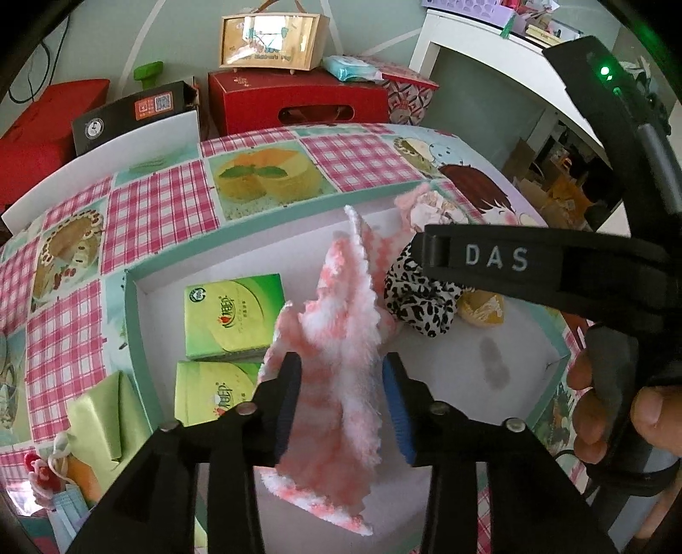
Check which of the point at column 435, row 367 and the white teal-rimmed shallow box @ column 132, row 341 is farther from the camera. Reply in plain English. Looking at the point at column 435, row 367 and the white teal-rimmed shallow box @ column 132, row 341, the one further back is the point at column 435, row 367.
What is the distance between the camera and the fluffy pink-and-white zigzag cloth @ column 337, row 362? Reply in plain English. The distance from the camera to the fluffy pink-and-white zigzag cloth @ column 337, row 362 comes out to 4.9 in.
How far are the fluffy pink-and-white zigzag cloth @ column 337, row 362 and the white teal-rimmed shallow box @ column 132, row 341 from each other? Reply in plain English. A straight line from the fluffy pink-and-white zigzag cloth @ column 337, row 362 to the white teal-rimmed shallow box @ column 132, row 341 would be 4.8 in long.
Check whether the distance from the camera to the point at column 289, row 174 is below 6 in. no
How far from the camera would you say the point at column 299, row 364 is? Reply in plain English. Measured from the camera, the point at column 299, row 364 is 4.3 in away.
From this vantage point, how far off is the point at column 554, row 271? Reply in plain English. The point at column 554, row 271 is at a depth of 1.9 in.
